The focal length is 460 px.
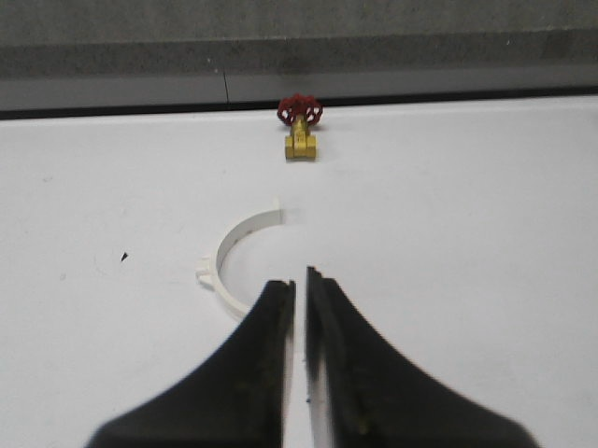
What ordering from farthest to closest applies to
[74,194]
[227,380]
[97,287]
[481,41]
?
[481,41], [74,194], [97,287], [227,380]

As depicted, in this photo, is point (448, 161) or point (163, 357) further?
point (448, 161)

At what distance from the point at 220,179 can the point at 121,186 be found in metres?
0.101

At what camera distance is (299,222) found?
1.441 ft

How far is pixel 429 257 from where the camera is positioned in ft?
1.329

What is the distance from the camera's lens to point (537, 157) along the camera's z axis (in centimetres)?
49.9

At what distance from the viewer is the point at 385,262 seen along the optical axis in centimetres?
40.2

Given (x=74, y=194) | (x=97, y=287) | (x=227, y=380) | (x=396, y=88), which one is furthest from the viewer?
(x=396, y=88)

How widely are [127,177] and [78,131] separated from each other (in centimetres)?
11.9

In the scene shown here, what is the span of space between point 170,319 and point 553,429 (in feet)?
0.924

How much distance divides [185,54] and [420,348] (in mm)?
394

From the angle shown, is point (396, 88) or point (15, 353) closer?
point (15, 353)

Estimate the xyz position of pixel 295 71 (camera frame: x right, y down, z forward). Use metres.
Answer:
(-0.005, -0.157, 0.544)

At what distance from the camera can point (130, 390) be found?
1.067 ft

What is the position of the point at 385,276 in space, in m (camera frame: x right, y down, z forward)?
(0.073, 0.063, 0.391)

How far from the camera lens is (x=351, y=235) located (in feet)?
1.398

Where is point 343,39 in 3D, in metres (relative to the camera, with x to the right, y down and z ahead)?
(0.049, -0.183, 0.515)

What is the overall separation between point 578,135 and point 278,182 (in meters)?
0.345

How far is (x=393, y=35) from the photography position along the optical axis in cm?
51.3

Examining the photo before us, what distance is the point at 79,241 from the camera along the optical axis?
0.426 meters

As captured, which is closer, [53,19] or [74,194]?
[74,194]

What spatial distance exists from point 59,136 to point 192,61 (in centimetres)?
18.2

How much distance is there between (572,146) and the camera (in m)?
0.510
